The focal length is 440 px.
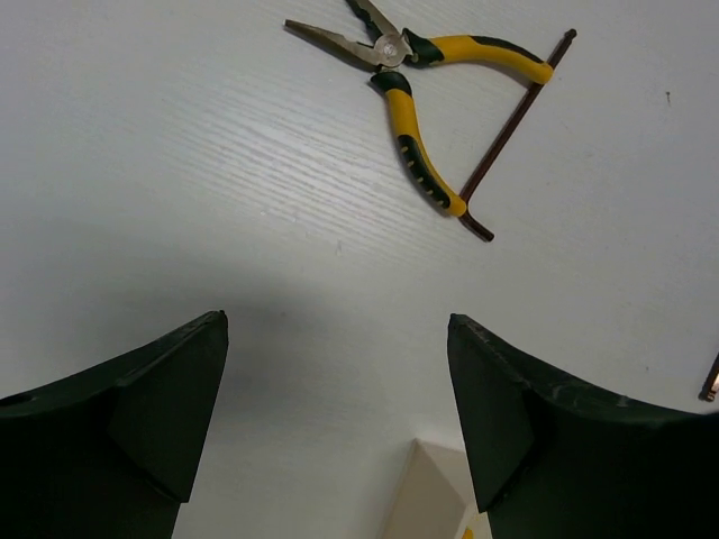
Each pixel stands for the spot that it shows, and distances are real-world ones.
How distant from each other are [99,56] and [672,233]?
0.393 metres

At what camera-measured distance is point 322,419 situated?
28.0 cm

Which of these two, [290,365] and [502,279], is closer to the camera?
[290,365]

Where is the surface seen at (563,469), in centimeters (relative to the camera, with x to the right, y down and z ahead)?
(3.2, 3.0, 6.6)

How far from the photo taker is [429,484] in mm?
267

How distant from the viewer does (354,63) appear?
259mm

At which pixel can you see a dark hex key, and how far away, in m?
[501, 140], 0.283 m

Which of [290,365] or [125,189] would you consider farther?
[290,365]

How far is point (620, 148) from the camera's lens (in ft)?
1.008

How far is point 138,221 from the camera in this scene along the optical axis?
0.243 meters

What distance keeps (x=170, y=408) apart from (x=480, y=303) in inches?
9.09

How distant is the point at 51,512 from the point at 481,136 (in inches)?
11.06

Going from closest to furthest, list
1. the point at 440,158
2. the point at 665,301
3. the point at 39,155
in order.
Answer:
1. the point at 39,155
2. the point at 440,158
3. the point at 665,301

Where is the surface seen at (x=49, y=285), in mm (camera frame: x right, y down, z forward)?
(-163, 7, 237)

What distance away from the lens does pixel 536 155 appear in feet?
0.962

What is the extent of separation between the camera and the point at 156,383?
3.84 inches

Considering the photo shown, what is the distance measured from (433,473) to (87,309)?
222mm

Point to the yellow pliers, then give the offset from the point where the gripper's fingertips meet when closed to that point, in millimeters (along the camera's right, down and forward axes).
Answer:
(410,142), offset (40, -94, 110)

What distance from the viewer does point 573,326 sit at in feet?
1.031
